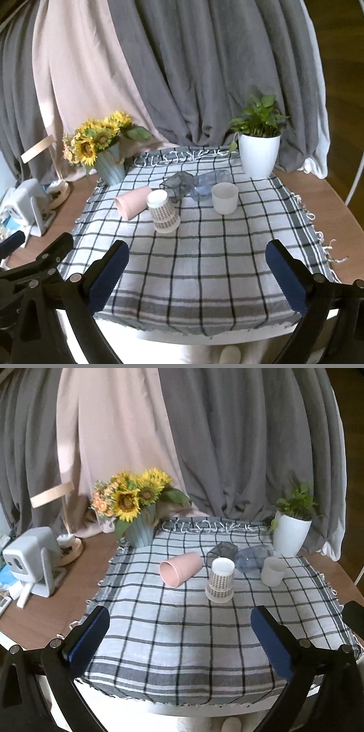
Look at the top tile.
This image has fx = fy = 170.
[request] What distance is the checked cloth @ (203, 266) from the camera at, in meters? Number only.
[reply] 0.321
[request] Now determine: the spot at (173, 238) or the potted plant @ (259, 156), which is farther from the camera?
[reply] potted plant @ (259, 156)
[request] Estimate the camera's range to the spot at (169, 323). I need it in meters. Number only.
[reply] 0.232
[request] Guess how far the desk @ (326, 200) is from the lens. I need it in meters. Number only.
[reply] 0.391
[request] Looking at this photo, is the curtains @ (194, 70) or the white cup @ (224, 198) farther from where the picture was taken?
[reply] curtains
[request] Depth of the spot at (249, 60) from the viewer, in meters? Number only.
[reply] 0.429
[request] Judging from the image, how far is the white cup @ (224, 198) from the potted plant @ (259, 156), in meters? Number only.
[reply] 0.194
